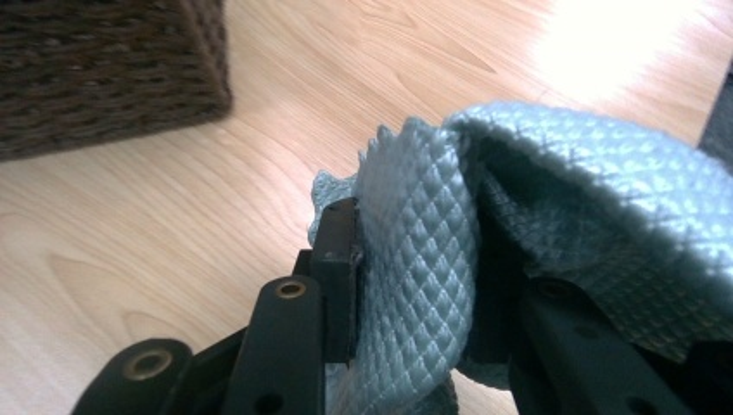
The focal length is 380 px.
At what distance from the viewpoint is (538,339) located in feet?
0.20

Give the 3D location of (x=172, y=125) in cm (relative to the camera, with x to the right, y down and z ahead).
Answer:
(-12.7, -5.4, 24.6)

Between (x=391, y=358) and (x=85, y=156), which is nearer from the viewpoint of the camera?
(x=391, y=358)

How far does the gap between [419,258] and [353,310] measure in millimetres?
19

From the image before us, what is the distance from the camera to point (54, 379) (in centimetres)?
18.8

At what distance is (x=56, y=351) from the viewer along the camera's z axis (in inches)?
7.58

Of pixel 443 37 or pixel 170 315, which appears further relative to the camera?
pixel 443 37

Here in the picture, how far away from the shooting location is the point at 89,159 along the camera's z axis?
0.764ft

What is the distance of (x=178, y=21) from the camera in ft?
0.60

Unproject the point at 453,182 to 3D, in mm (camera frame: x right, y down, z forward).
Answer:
(16, -4, 66)

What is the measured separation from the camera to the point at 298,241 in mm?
224

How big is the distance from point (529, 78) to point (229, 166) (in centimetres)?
22.8

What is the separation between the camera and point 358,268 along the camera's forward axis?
80 millimetres

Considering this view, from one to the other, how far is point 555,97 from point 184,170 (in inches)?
10.47

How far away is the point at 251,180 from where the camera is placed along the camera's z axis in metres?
0.24

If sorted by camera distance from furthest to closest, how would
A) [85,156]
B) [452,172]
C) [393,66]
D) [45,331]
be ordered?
[393,66] → [85,156] → [45,331] → [452,172]

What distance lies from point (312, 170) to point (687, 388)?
209 mm

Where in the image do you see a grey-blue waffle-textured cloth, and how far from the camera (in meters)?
[433,260], 0.068 meters
